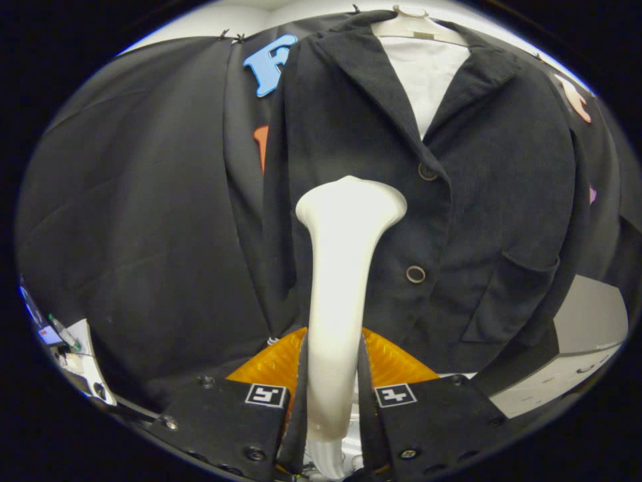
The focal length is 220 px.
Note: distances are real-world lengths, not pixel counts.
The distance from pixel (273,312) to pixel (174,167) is 1.06 m.
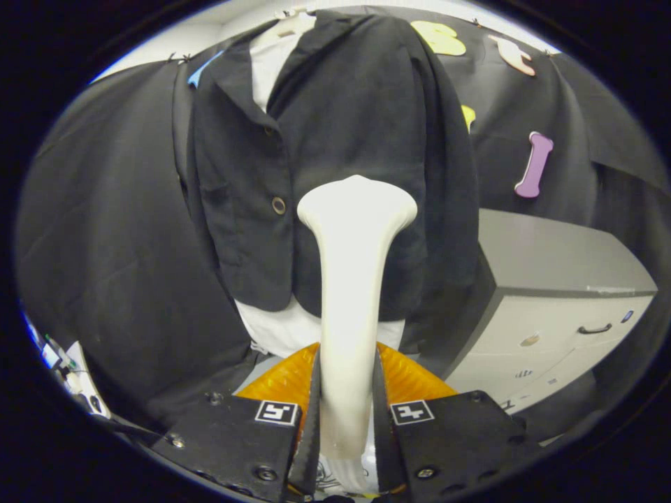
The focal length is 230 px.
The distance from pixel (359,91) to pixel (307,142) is 0.10 m.
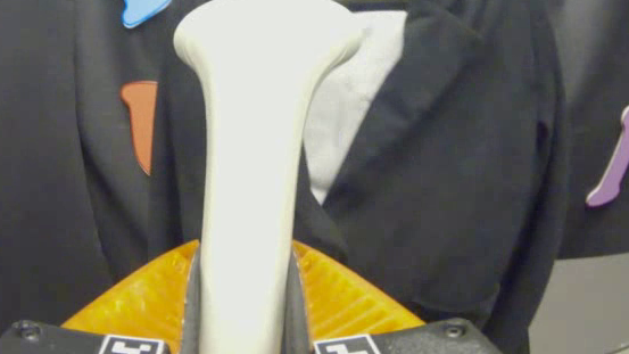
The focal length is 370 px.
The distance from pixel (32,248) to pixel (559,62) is 1.10 m.
